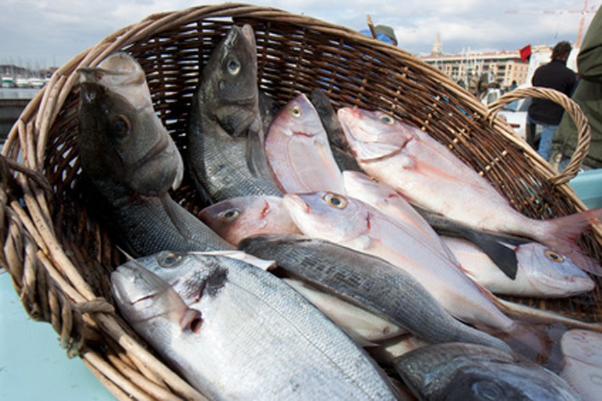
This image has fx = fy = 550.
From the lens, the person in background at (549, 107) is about 434.6 centimeters away.
